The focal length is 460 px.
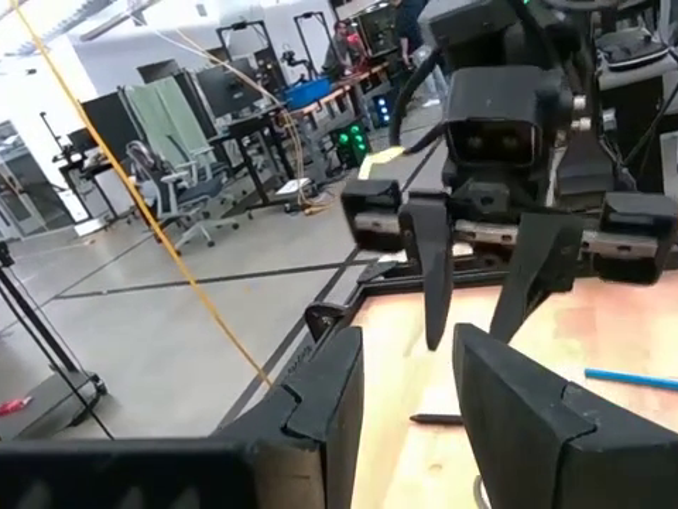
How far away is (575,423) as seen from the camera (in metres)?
0.060

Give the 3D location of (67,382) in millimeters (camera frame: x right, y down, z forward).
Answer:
(-1468, 691, 2518)

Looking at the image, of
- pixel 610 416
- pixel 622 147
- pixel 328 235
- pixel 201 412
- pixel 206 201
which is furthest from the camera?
pixel 206 201

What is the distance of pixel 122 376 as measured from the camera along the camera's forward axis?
2.715 metres

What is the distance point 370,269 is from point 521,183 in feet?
1.890

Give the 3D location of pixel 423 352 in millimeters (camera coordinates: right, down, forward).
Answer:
(111, 130, 599)

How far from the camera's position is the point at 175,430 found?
2.084 meters

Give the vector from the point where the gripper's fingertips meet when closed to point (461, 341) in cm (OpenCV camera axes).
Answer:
(1.1, -0.2, -1.3)

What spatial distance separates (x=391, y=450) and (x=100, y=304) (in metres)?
4.091

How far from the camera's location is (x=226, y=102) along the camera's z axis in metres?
4.412

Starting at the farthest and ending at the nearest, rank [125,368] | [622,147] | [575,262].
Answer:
[125,368] → [622,147] → [575,262]

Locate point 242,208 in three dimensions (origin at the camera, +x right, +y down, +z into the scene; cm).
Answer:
(-102.5, -48.9, 493.0)

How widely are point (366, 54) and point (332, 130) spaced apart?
3.635 ft

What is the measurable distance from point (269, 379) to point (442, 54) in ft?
6.852

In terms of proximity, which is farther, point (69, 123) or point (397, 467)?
point (69, 123)

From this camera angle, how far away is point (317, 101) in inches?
194.07

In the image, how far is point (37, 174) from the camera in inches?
216.17

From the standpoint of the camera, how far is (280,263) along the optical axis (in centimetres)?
347.8

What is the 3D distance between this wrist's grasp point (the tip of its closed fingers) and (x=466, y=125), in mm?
165

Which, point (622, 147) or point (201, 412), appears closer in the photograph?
point (622, 147)

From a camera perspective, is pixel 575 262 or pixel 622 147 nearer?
pixel 575 262

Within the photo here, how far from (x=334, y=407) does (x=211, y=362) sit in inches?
102.59

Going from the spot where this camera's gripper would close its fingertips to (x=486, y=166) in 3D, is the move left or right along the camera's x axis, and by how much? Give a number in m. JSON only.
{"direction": "right", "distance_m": 0.068}

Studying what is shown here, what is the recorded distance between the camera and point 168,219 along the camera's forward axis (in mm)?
4782

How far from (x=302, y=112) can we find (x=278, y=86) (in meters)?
0.483

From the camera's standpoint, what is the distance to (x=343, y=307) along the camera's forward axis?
2.396ft

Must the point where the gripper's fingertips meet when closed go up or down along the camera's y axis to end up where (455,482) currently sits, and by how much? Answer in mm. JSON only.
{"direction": "down", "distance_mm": 192}
